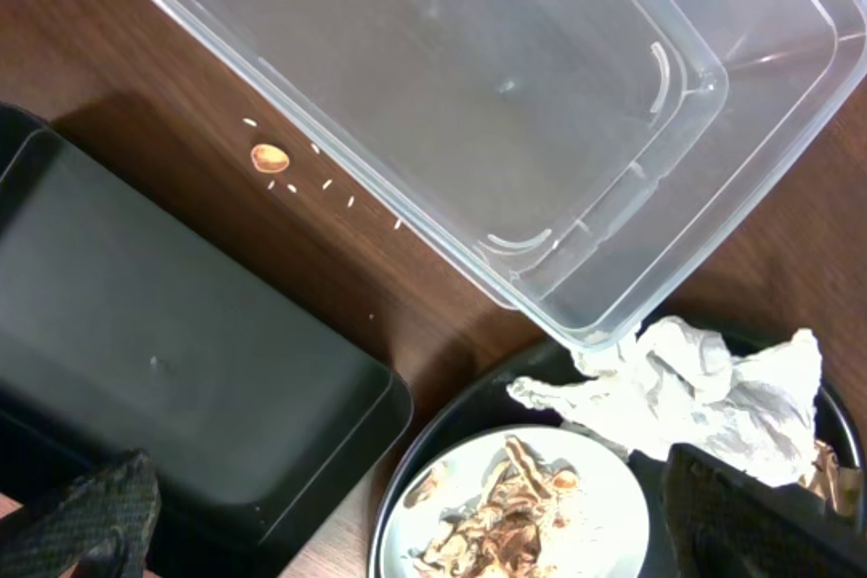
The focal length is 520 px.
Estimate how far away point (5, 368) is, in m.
0.309
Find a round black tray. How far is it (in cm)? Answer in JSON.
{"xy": [482, 410], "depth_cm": 34.3}
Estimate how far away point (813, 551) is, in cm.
6.1
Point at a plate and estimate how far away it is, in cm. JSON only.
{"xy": [614, 545], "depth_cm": 37.5}
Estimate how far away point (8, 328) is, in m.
0.303
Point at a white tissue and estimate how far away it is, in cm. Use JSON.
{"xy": [671, 394], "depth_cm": 31.6}
